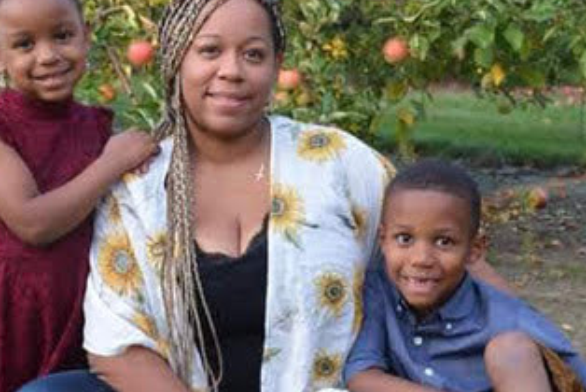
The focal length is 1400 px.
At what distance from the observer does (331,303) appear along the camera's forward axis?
2.88 m

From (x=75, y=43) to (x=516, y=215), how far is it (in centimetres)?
387

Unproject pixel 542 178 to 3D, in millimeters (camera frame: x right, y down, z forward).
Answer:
(1381, -98, 7771)

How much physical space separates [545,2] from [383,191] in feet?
5.40

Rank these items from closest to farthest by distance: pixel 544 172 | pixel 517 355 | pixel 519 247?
pixel 517 355 < pixel 519 247 < pixel 544 172

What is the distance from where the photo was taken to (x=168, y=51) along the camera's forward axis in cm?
290

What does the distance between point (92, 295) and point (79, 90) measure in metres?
1.90

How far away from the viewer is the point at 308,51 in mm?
4892

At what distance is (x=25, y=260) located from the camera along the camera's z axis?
3.03 meters

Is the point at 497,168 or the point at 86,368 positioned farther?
the point at 497,168

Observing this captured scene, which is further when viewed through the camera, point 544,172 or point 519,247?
point 544,172

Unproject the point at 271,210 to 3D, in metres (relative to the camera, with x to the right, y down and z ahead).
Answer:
(-0.04, 0.03, 2.89)

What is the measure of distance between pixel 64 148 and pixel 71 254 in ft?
0.77

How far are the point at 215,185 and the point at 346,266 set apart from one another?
327 millimetres

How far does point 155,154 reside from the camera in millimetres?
2965

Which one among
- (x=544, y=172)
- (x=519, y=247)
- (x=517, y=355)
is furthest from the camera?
(x=544, y=172)

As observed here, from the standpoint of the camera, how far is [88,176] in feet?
9.51

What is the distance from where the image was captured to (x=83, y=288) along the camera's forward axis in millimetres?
3053

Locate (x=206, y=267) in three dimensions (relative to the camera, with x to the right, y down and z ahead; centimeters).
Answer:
(-18, 15, 289)

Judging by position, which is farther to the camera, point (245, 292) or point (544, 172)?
point (544, 172)

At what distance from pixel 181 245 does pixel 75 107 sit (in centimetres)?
48

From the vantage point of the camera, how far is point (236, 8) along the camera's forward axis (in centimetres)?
283

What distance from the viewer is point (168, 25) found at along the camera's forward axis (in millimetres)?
2893
